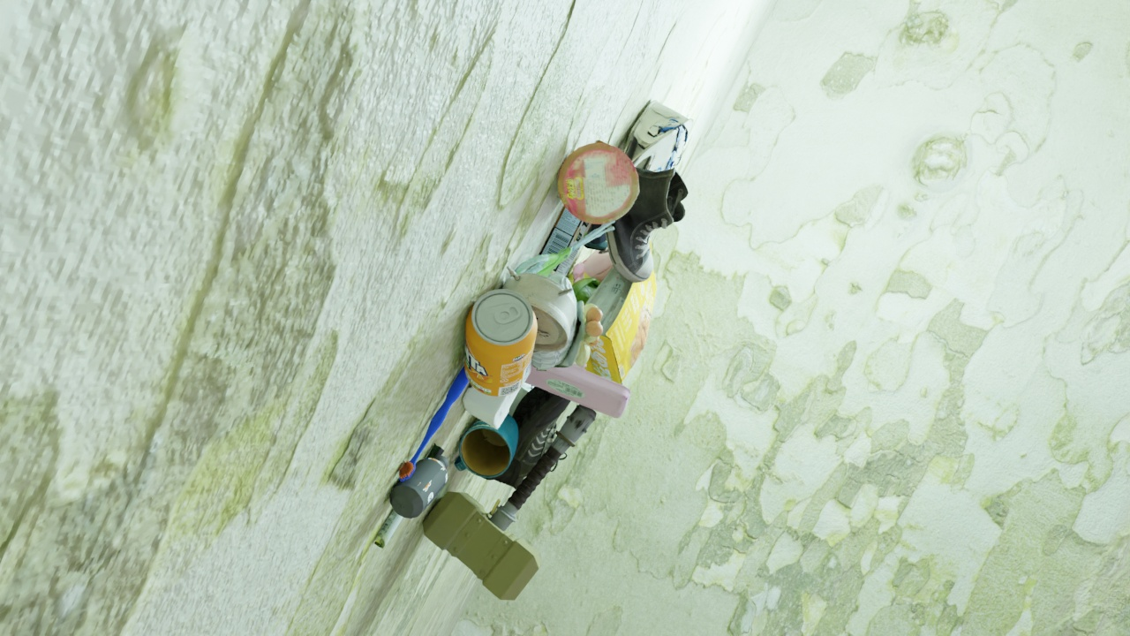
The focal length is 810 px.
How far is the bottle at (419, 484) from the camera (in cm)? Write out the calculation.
Edges: (394, 511), (447, 458)
Real size: about 9.4 cm
Size in pixels = sqrt((447 - 394)^2 + (511 - 458)^2) = 75 px
Distance = focal length * real size / size in pixels = 810 * 9.4 / 75 = 101.5 cm
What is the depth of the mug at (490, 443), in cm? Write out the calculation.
Edges: (485, 423), (485, 479)
Real size: about 8.9 cm
Size in pixels = 479 - 423 = 56 px
Distance = focal length * real size / size in pixels = 810 * 8.9 / 56 = 128.7 cm
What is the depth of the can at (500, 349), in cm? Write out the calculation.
Edges: (500, 289), (500, 396)
Real size: about 12.3 cm
Size in pixels = 396 - 289 = 107 px
Distance = focal length * real size / size in pixels = 810 * 12.3 / 107 = 93.1 cm
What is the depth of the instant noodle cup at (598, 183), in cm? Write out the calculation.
Edges: (597, 141), (597, 225)
Real size: about 10.5 cm
Size in pixels = 225 - 141 = 84 px
Distance = focal length * real size / size in pixels = 810 * 10.5 / 84 = 101.2 cm
